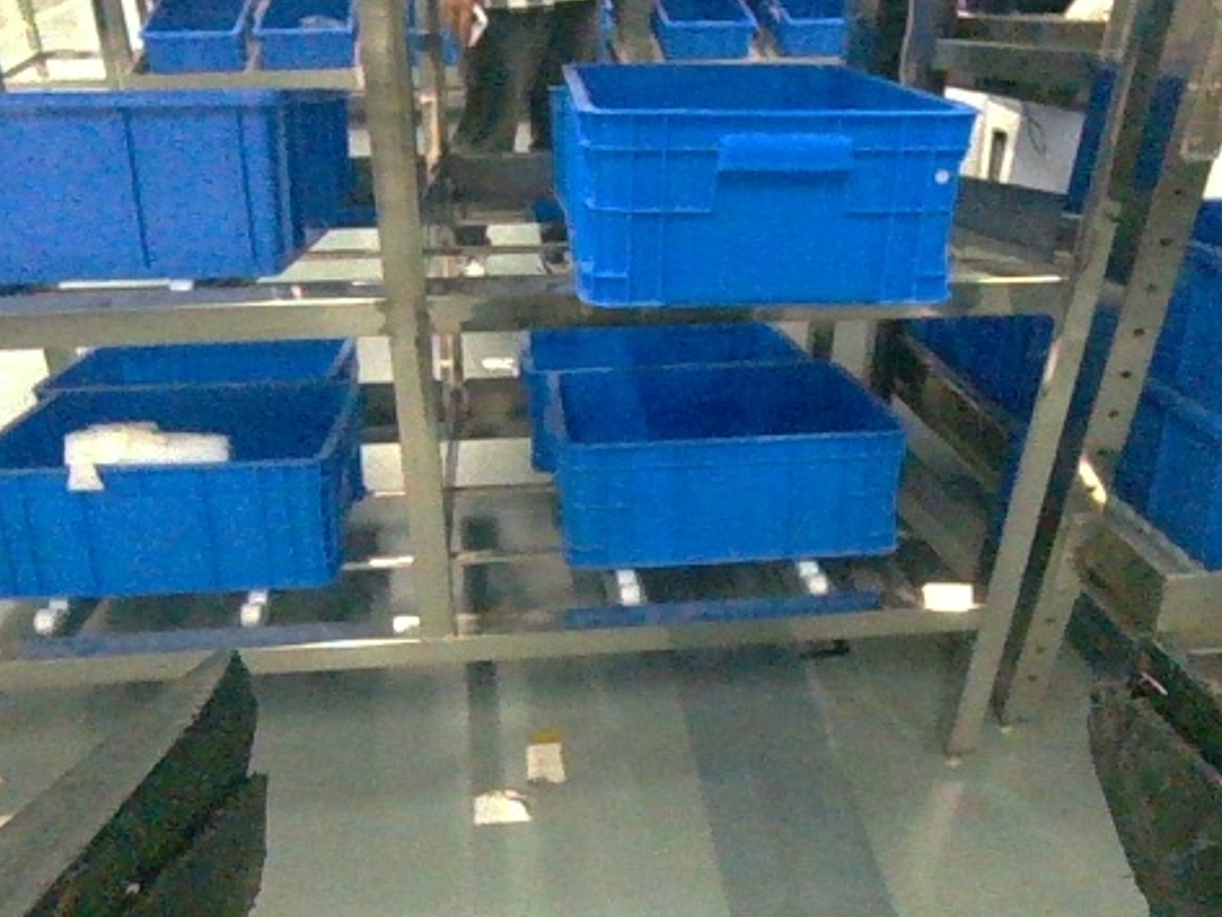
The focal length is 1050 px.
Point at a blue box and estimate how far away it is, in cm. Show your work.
Pixel: (772, 459)
Endpoints: (557, 471), (901, 455)
Span in pixels = √((901 - 557)² + (471 - 455)²) = 344 px
True span ≈ 41.2 cm
Depth = focal length · true span / span in pixels = 1050 · 41.2 / 344 = 125.8 cm
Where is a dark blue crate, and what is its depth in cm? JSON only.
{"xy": [249, 524], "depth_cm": 121.4}
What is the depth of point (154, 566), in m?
1.223
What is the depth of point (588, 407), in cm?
154.4
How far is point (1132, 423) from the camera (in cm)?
126.2
